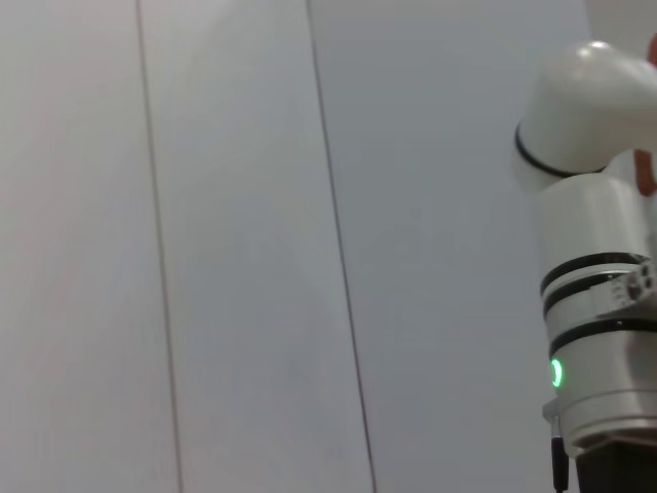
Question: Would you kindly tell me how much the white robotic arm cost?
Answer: Can't tell from the photo.

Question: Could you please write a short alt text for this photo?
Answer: A white robot arm with black bands stands at the right in front of a pale panelled surface.

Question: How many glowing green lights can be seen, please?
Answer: There is one glowing green light.

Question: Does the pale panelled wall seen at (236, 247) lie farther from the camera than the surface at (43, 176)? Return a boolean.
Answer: true

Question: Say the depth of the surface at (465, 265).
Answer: approximately 79.3 cm

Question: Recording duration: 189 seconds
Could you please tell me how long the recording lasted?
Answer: 189 seconds

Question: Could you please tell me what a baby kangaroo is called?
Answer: A joey

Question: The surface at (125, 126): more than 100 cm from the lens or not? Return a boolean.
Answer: false

